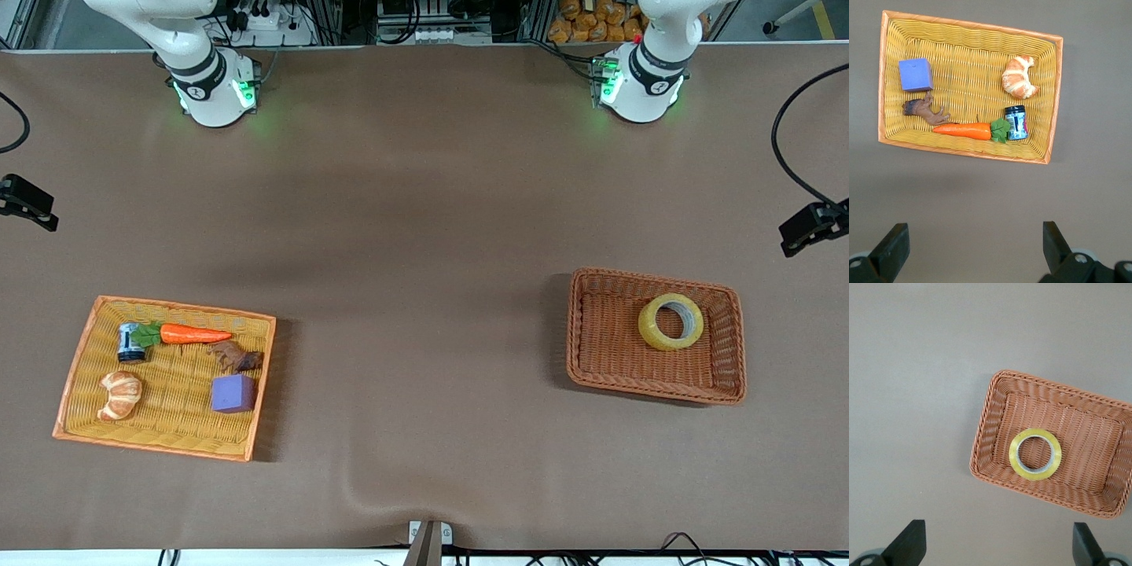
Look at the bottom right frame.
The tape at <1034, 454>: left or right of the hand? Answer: Right.
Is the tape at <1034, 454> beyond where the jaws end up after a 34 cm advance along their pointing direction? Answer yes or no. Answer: Yes.
